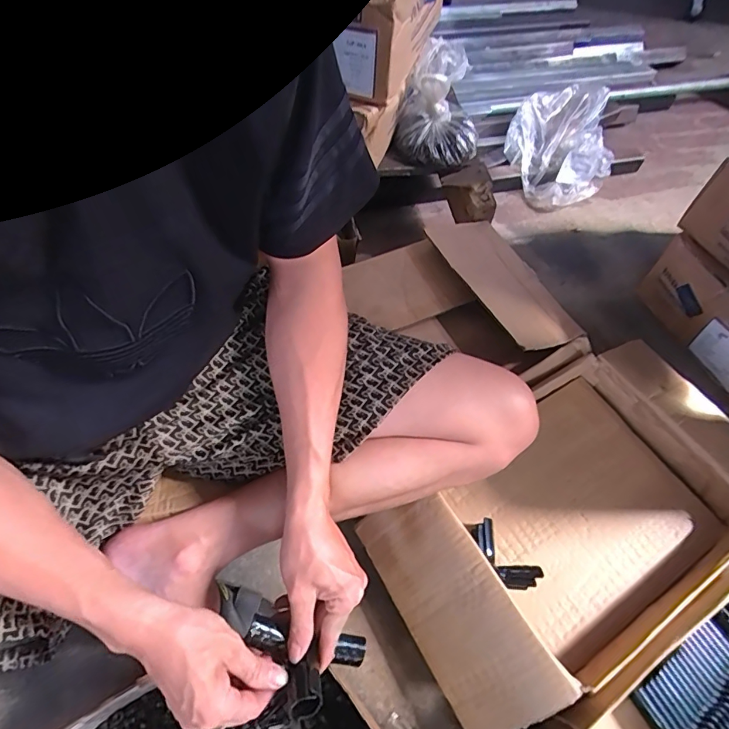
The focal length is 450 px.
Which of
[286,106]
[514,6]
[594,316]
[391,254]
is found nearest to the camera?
[286,106]

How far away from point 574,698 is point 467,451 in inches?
10.04

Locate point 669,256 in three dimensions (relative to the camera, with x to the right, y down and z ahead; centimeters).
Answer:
(54.6, -19.4, 81.2)

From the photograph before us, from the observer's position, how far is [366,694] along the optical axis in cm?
54.0

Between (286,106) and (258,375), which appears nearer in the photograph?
(286,106)

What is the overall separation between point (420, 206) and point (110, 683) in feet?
3.053

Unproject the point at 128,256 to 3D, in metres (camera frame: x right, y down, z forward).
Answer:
(-0.150, -0.069, 0.289)

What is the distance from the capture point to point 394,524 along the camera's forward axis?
0.556 meters

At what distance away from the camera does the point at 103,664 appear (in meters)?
0.546

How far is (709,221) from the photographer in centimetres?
74.5

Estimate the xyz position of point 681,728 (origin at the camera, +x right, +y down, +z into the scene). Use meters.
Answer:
(0.321, 0.369, 0.459)

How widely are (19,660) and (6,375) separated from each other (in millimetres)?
328

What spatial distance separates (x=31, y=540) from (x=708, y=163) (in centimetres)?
138.4

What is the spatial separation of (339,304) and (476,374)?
0.165 meters

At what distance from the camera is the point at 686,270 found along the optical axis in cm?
77.4

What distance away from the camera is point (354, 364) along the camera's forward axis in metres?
0.489

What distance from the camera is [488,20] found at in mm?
1220

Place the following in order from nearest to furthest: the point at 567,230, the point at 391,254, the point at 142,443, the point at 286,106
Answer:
the point at 286,106 < the point at 142,443 < the point at 391,254 < the point at 567,230

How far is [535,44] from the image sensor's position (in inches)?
48.71

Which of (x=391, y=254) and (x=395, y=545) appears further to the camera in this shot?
(x=391, y=254)

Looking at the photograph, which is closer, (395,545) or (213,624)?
(213,624)

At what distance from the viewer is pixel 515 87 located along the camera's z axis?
1.051m

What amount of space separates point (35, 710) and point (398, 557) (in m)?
0.443
